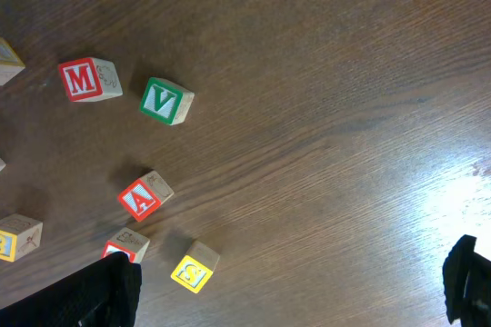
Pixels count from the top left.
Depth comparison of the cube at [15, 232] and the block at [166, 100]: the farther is the cube.
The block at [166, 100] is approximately 1.4 inches in width.
